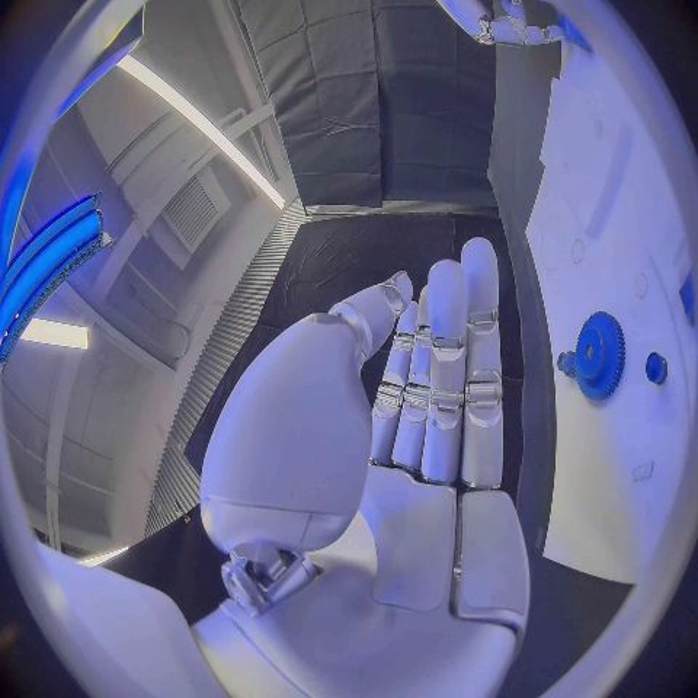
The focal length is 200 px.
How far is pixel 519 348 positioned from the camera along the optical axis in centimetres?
64.9

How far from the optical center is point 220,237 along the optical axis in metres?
1.560

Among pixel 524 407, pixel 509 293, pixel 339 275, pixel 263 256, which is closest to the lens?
pixel 524 407

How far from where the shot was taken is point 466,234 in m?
0.906

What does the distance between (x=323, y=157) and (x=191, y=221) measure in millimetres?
1345

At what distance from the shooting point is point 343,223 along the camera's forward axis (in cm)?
125.6

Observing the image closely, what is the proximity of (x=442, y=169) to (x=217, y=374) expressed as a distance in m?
1.674

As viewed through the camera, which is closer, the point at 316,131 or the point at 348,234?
the point at 316,131

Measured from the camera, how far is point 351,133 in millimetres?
816

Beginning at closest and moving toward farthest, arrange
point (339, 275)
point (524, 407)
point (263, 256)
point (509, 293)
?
point (524, 407), point (509, 293), point (339, 275), point (263, 256)

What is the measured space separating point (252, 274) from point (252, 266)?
88 mm

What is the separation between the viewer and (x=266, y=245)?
151.9cm

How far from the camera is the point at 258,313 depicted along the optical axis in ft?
3.896

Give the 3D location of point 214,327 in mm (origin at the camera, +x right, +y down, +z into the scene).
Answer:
(-1080, -145, 1324)

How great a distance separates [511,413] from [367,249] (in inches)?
37.92

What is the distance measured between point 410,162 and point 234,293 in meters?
1.451

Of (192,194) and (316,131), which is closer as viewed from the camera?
(316,131)

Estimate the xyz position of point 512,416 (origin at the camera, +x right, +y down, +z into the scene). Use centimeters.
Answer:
(61.2, 20.1, 60.1)

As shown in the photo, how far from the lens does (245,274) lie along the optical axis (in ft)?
4.800

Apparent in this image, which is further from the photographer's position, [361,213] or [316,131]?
[361,213]

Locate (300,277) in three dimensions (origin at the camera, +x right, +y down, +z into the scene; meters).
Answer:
(-0.327, -0.369, 1.174)

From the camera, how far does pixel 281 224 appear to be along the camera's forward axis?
5.196ft

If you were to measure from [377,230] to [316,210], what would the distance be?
2.206 feet
